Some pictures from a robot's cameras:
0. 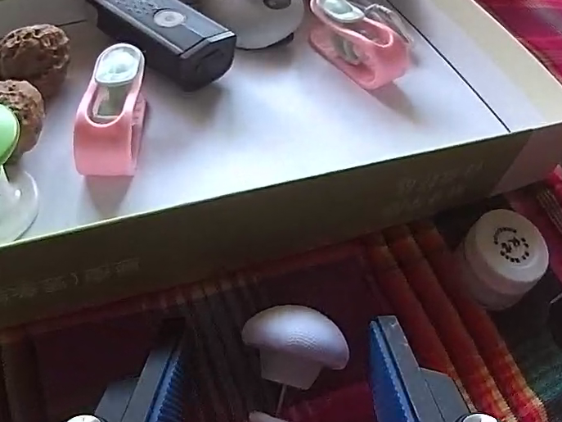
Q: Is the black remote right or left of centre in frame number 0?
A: left
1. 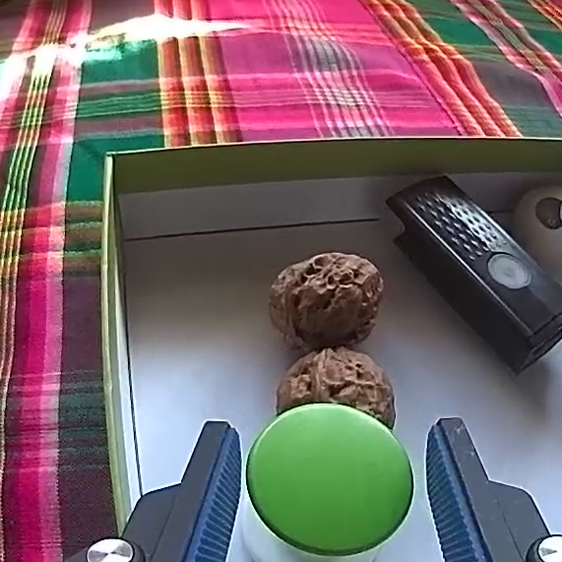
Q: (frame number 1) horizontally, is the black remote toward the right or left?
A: right
